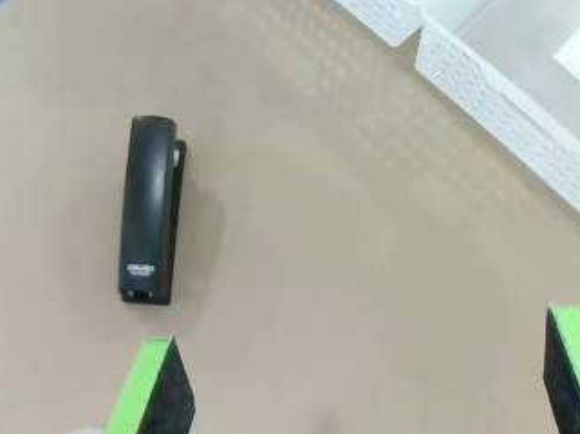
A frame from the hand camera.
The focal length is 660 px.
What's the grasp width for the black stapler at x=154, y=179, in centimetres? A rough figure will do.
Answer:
~4 centimetres.
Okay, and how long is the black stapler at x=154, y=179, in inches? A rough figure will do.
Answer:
~5 inches.
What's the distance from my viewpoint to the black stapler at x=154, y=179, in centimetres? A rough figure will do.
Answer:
~40 centimetres.
